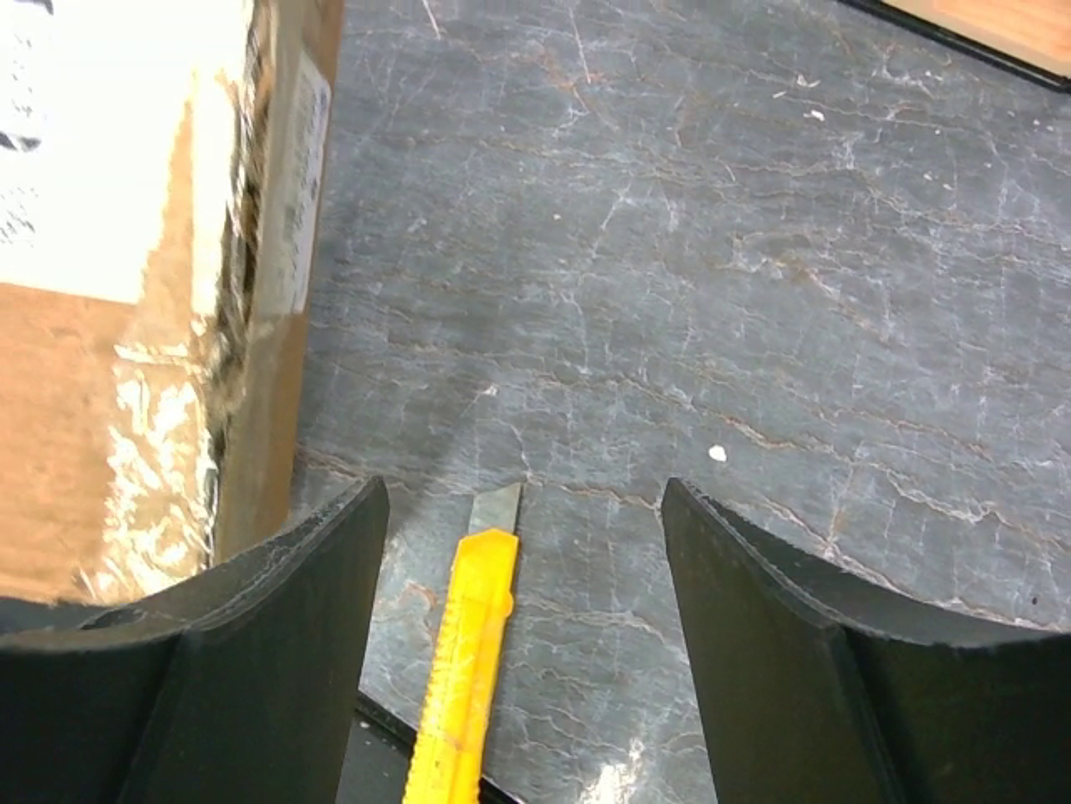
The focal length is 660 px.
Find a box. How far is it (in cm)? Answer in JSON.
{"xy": [164, 121], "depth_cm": 15.3}
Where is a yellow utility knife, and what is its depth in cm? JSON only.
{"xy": [447, 757], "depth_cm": 21.3}
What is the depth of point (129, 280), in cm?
15.8
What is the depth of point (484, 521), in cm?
25.9
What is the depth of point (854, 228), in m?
0.317
